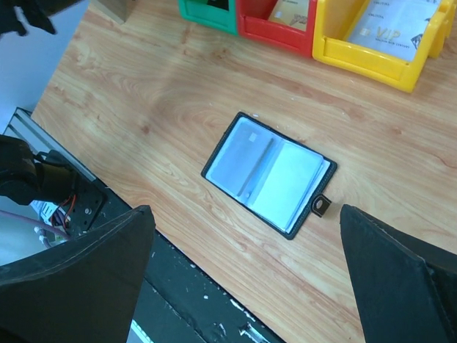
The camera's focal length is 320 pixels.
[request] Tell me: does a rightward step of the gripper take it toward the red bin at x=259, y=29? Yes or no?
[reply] yes
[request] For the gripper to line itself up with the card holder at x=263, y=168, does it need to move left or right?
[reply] right
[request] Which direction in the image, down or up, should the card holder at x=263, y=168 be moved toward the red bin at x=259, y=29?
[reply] up
